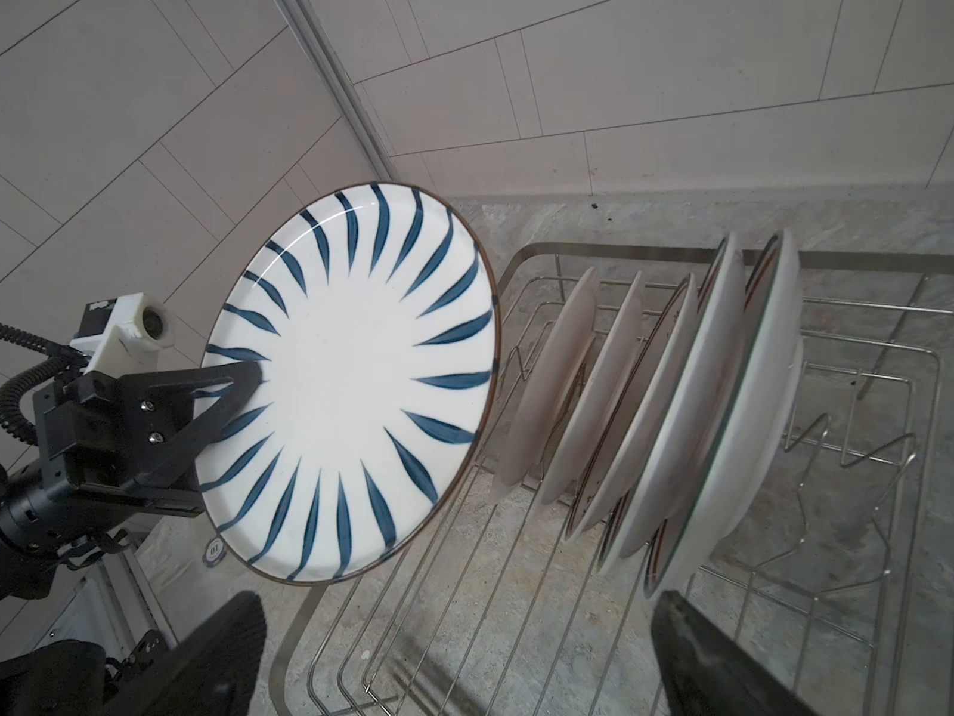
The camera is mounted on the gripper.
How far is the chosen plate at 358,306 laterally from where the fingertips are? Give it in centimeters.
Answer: For the fingers to line up with the chosen plate at 358,306, the hand should shift 5.5 cm to the left.
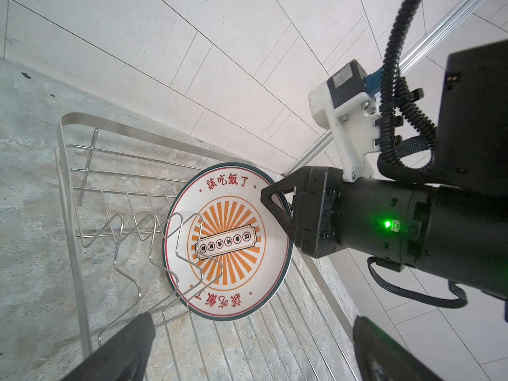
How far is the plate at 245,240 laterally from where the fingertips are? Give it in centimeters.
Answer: For the fingers to line up with the plate at 245,240, the hand should shift 1.2 cm to the left.
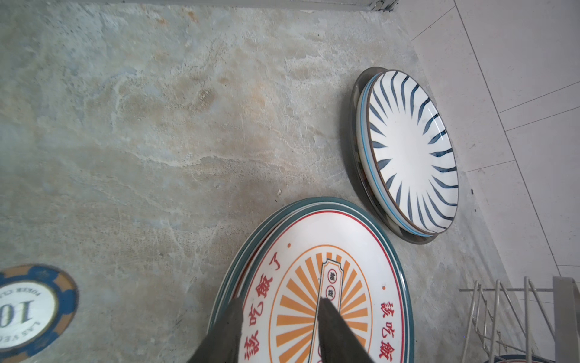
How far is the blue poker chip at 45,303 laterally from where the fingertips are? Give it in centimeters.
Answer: For the fingers to line up with the blue poker chip at 45,303, the hand should shift 11.5 cm to the left.
